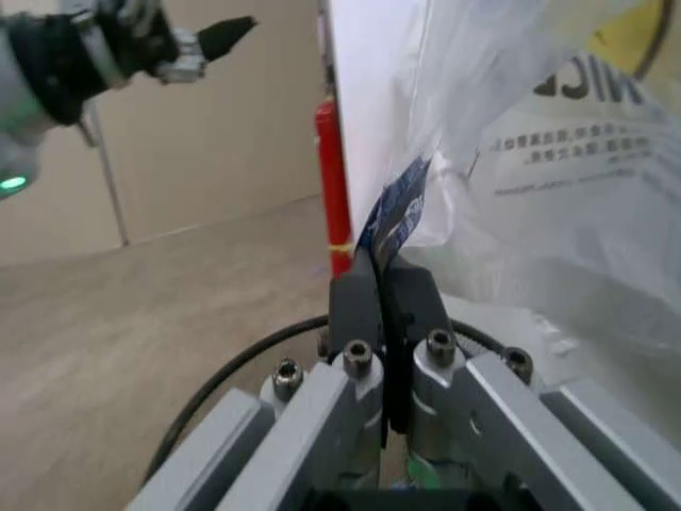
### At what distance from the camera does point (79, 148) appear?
1.91 m

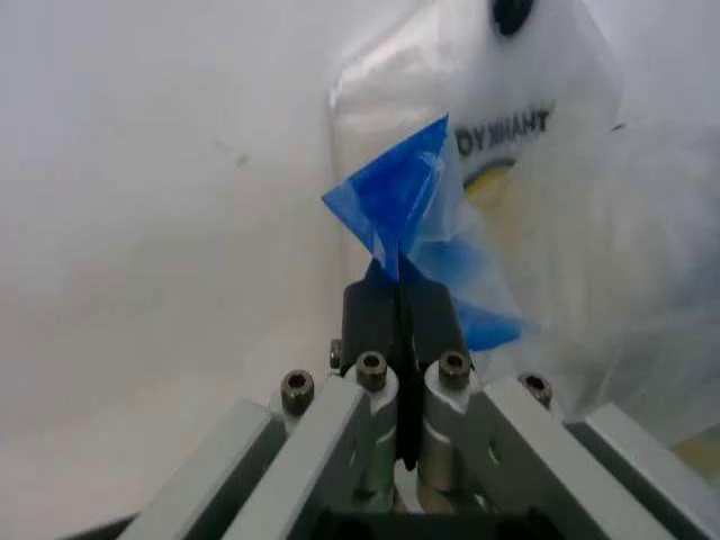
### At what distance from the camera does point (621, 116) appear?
0.44 m

